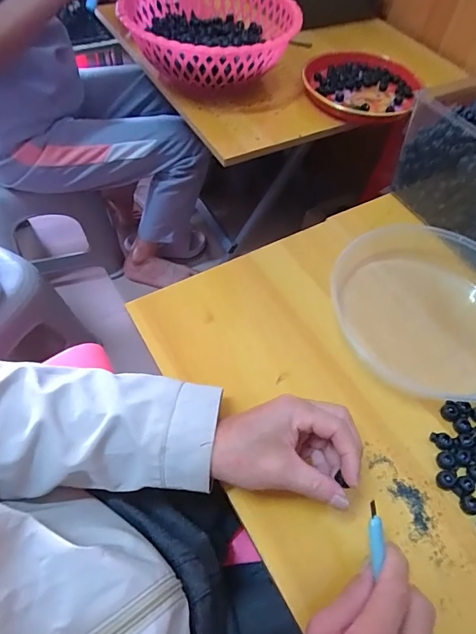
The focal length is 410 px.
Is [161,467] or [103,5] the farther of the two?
[103,5]

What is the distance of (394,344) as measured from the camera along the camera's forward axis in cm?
47.2

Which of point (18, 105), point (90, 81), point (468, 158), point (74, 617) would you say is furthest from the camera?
point (90, 81)

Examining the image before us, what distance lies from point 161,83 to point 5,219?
0.469 m

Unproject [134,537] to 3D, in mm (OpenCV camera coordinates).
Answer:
(-88, 187, 345)

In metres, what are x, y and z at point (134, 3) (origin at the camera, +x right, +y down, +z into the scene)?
(-0.184, -0.558, 0.725)

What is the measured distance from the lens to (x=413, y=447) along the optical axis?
1.302 ft

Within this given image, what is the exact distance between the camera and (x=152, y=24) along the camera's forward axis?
78.1 centimetres

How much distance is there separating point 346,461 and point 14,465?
258 millimetres

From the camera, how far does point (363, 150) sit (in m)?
0.888

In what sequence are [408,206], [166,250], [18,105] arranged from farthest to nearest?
[166,250], [18,105], [408,206]

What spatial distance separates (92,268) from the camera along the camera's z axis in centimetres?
110.0

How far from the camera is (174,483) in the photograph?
33.5cm

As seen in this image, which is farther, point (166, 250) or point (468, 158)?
point (166, 250)

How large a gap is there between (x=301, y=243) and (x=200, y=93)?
385 millimetres

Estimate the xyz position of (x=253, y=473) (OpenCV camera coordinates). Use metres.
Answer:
(0.012, 0.121, 0.315)

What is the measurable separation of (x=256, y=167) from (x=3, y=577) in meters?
1.222

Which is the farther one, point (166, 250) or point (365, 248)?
point (166, 250)

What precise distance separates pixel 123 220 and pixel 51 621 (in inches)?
44.06

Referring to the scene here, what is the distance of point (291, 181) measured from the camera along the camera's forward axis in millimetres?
976

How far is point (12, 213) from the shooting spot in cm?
91.3

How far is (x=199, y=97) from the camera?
73.2 centimetres

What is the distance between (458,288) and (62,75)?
0.767m
